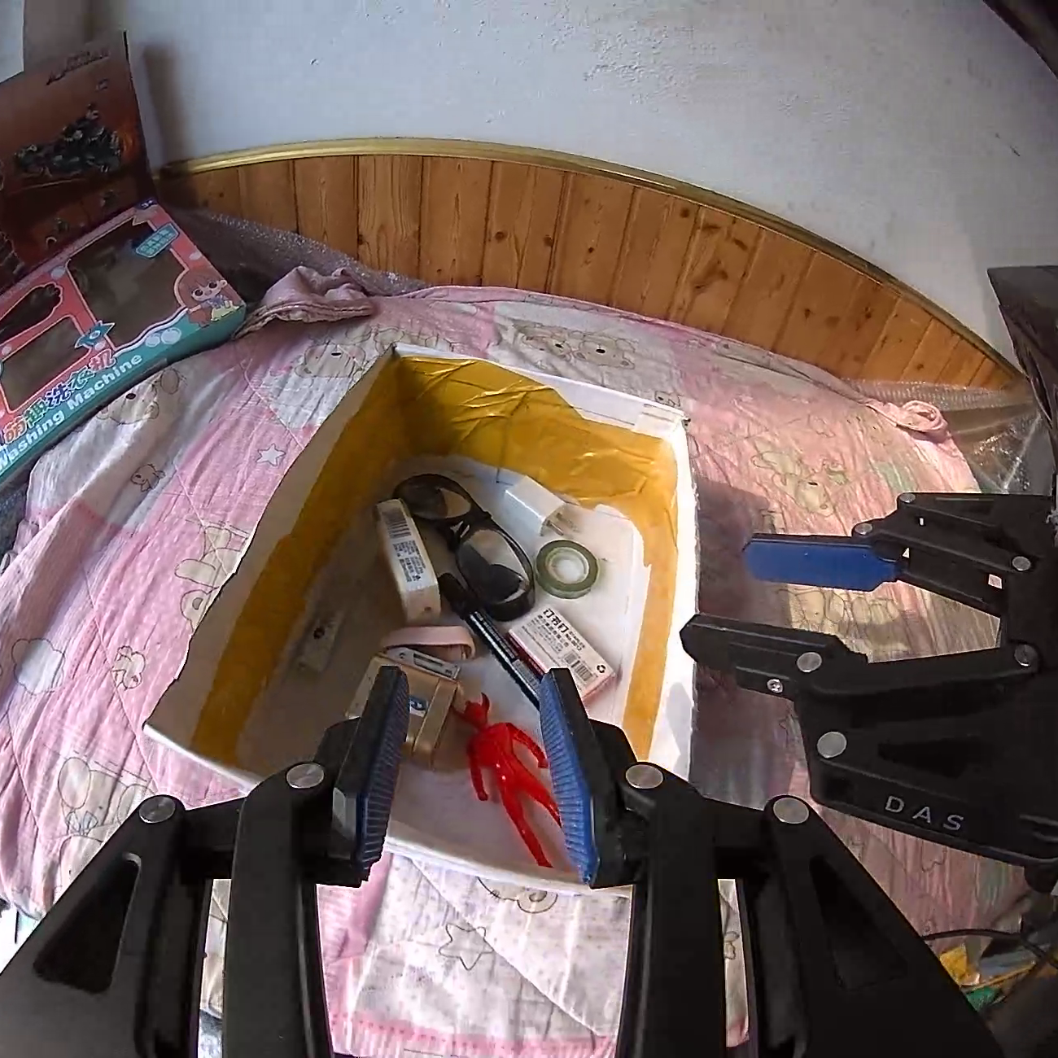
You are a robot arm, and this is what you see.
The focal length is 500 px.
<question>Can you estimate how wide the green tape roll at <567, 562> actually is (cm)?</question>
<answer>5.0 cm.</answer>
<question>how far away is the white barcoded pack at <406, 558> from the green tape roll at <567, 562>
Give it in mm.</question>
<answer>136 mm.</answer>
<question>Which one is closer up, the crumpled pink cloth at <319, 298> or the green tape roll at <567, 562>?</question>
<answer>The green tape roll.</answer>
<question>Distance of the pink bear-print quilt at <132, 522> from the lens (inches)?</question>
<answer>15.0 in.</answer>
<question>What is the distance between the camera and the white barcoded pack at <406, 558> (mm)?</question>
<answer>317 mm.</answer>
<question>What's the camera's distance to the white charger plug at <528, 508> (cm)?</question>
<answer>40.1 cm.</answer>
